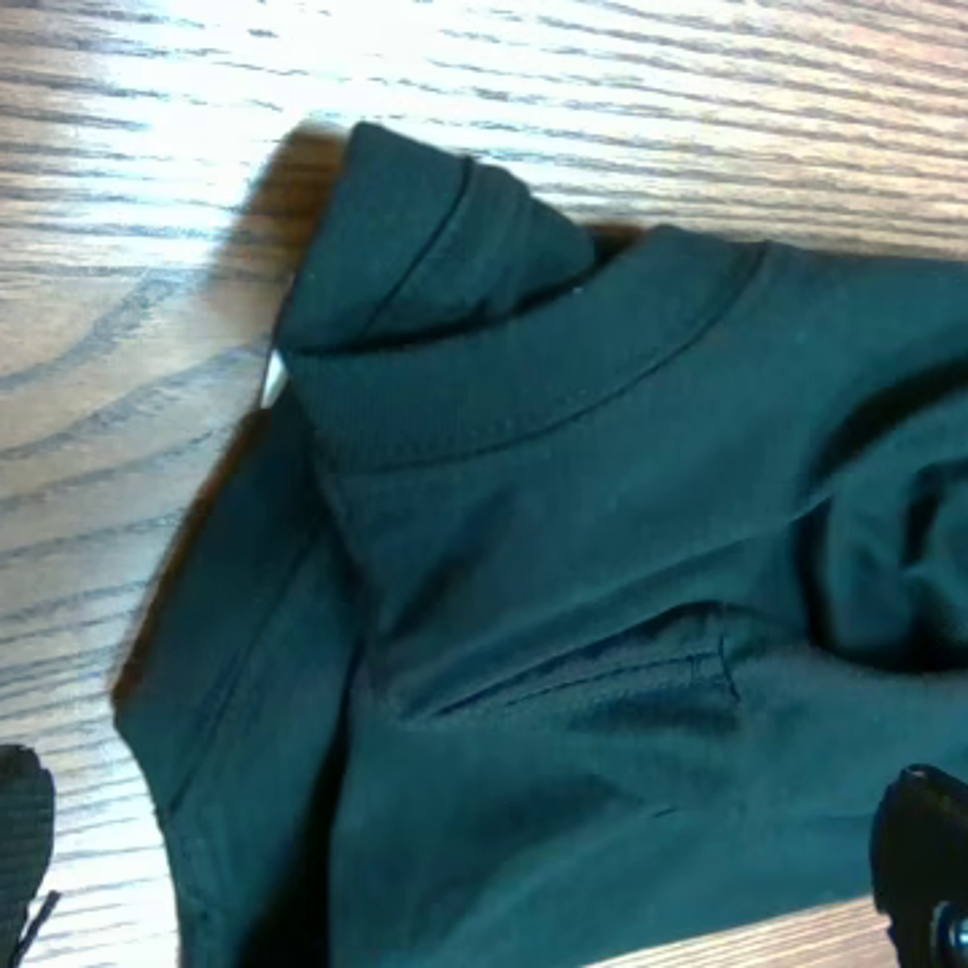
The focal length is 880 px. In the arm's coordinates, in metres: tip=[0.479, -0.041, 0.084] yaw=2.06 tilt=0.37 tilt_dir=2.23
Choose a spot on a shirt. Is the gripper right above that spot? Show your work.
Shirt: pixel (735, 539)
Spot straight below the gripper: (305, 498)
Error right in the image ≈ 0.098 m
Error up in the image ≈ -0.022 m
Image right, in the arm's axes = (cos(yaw), sin(yaw)) = (cos(2.06), sin(2.06)) = (-0.470, 0.883)
Image up, in the arm's axes = (-sin(yaw), cos(yaw)) = (-0.883, -0.470)
Move = error right × image right + error up × image up = 0.098 × (-0.470, 0.883) + (-0.022) × (-0.883, -0.470) = (-0.027, 0.097) m
Goal = tip + move = (0.479, -0.041) + (-0.027, 0.097) = (0.452, 0.056) m
Length of the move = √((-0.027)² + 0.097²) = 0.101 m
Lined up (within 0.02 m)? 0.101 ≥ 0.02, so no
